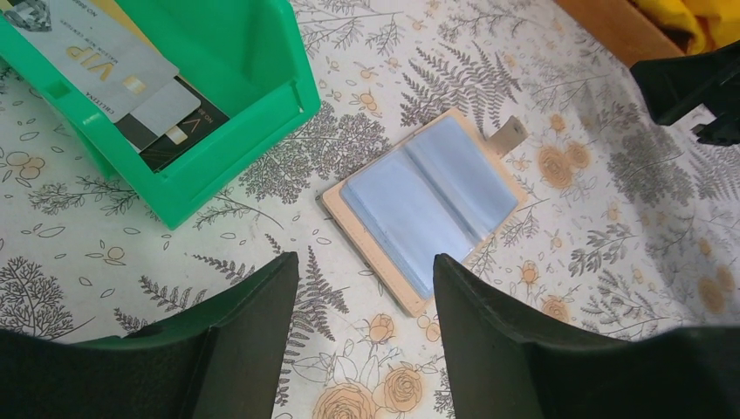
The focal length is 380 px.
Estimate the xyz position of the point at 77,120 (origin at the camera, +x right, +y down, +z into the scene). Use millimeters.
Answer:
(-116, -37, 146)

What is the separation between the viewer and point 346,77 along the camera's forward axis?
301 millimetres

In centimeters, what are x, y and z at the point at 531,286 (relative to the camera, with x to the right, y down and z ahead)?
(12.9, 5.9, 30.2)

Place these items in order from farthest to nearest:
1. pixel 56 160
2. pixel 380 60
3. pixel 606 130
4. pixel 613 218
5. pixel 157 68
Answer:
pixel 606 130 > pixel 613 218 > pixel 380 60 > pixel 157 68 > pixel 56 160

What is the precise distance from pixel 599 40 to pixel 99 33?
0.52 metres

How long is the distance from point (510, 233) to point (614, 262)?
0.12 m

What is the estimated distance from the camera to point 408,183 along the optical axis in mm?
275

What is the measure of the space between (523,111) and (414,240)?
0.20m

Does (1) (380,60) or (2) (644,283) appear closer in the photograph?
(1) (380,60)

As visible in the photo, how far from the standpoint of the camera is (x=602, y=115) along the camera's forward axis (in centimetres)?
41.9

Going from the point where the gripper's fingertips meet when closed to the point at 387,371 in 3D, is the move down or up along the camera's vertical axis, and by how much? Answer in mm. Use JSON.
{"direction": "down", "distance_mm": 81}

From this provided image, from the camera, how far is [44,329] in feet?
0.60

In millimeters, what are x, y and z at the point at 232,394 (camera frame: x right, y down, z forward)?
(-30, 40, 81)

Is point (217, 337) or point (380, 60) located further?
point (380, 60)

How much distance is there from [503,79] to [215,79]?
0.27m

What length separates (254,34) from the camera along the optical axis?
0.718 ft

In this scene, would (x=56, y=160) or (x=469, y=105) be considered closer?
(x=56, y=160)

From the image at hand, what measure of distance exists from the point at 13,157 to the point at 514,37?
17.10 inches

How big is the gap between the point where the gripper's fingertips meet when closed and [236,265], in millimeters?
110

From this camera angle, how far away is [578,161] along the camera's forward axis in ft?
1.24

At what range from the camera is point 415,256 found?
0.26 meters

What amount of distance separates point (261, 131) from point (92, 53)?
0.11 meters

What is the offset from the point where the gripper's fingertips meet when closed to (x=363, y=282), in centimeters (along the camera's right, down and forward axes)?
(-0.4, 2.7, 10.2)

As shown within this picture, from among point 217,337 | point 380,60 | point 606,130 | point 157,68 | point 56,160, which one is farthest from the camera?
point 606,130

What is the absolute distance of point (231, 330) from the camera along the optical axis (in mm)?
80

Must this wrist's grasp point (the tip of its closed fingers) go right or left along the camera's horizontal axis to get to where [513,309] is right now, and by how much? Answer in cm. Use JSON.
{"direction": "right", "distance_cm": 3.6}

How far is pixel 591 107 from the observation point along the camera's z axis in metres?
0.41
